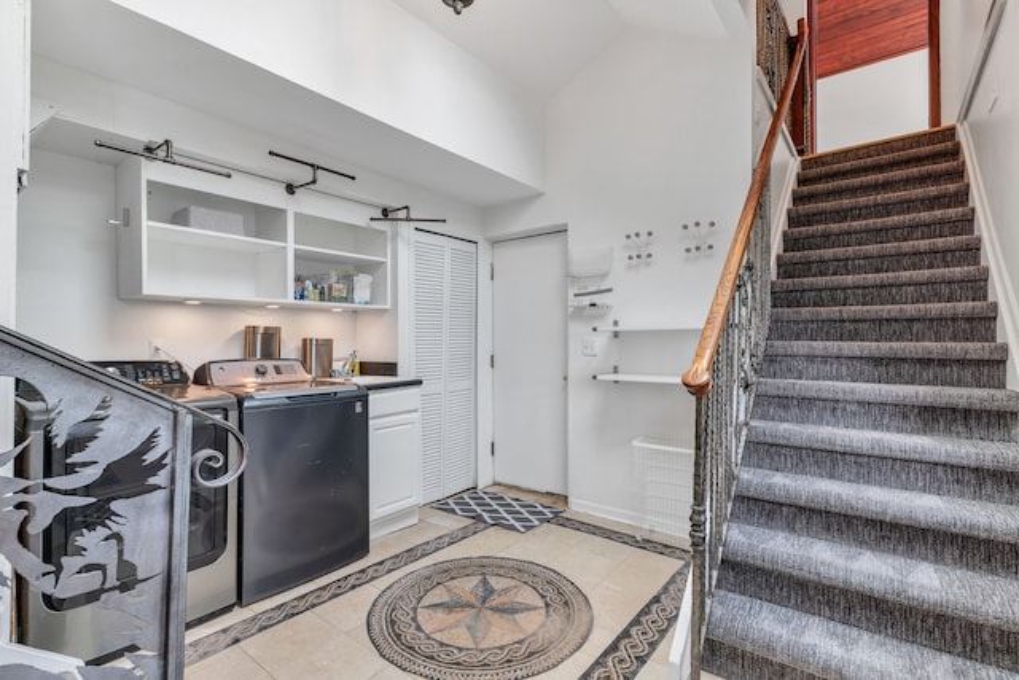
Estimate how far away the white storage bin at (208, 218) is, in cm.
267.6
